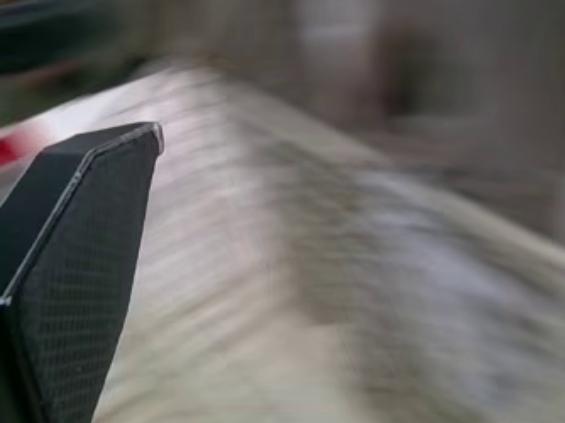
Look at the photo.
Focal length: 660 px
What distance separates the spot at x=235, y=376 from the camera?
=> Somewhere near 0.352 metres.
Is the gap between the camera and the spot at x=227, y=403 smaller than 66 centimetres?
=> yes
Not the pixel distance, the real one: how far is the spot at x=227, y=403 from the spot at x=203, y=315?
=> ~0.068 metres
